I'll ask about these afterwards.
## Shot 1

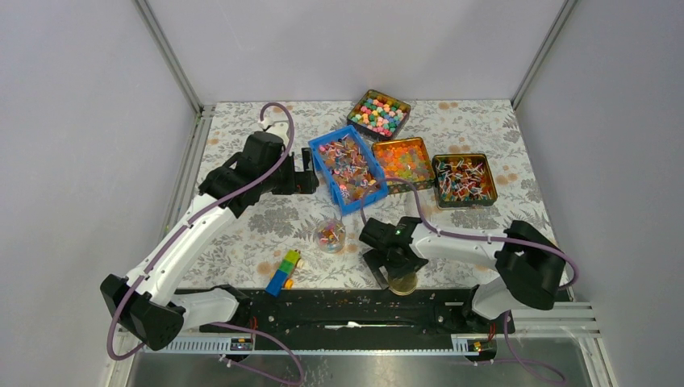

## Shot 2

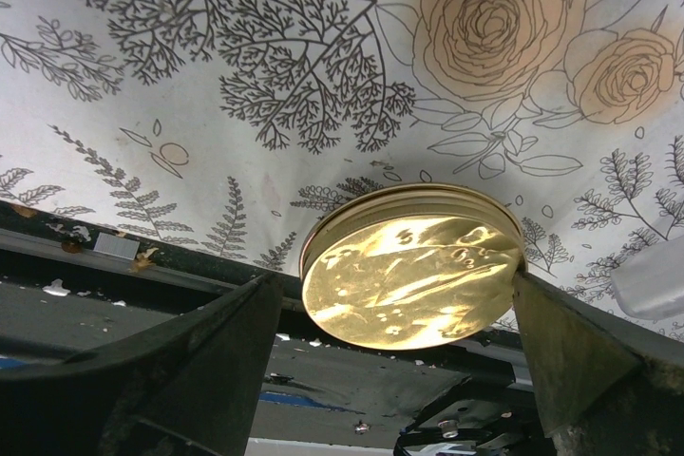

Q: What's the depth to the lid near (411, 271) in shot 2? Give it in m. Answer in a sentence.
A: The depth is 0.136 metres.
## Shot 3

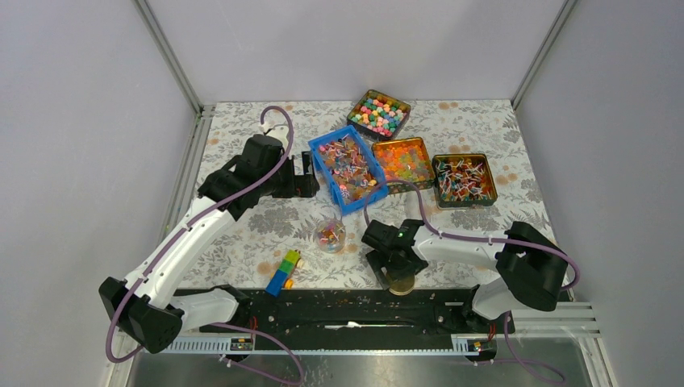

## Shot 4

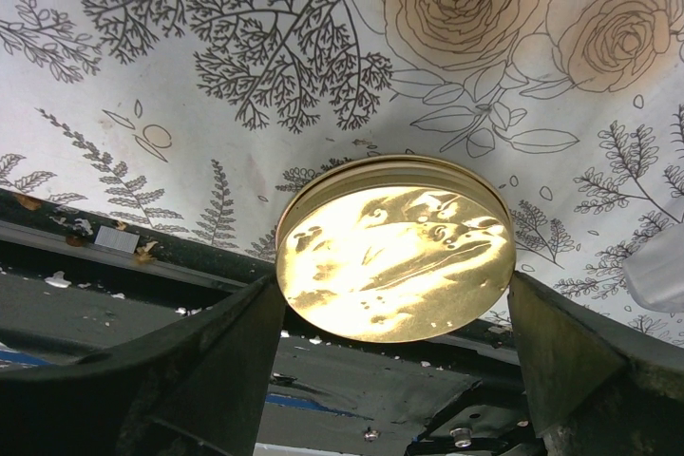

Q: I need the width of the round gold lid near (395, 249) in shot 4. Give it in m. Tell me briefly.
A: Just about 0.074 metres.
